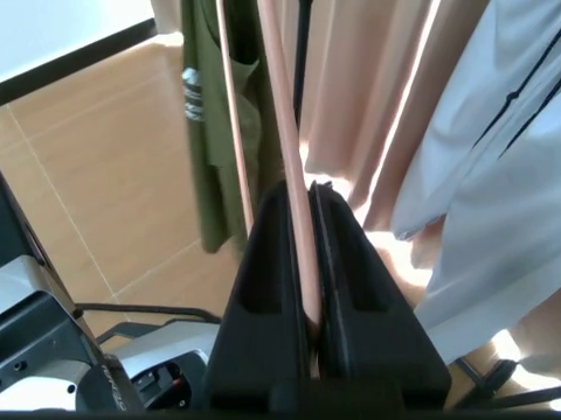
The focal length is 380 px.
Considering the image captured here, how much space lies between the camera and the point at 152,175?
4.462 feet

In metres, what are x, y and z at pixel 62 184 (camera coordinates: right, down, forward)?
(-0.786, -0.090, 1.354)

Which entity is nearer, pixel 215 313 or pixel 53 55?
pixel 215 313

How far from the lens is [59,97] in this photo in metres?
1.563

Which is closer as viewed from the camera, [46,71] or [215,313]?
[215,313]

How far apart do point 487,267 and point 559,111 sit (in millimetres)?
182

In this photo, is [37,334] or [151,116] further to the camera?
[151,116]

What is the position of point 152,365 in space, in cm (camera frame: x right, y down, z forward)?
(-26.9, 32.8, 79.3)

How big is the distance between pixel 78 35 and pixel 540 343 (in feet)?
6.514

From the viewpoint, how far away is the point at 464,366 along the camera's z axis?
3.339ft

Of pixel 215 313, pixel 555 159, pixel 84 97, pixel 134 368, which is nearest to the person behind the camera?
pixel 555 159

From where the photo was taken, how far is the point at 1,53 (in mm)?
1485

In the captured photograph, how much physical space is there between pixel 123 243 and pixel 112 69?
86.7 cm

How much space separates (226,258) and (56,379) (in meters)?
0.859

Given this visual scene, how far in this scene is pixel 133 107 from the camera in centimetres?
153.0

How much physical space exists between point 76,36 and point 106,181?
0.738m

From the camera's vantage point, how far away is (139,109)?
5.007 feet

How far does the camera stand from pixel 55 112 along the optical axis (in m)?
1.524

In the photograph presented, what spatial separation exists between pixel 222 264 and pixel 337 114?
56.2cm

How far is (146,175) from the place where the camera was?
136.1 cm

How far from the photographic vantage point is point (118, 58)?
1.679 meters

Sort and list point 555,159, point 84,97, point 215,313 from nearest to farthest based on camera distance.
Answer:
point 555,159 → point 215,313 → point 84,97

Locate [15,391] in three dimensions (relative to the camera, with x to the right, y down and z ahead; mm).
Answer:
(-240, 165, 338)
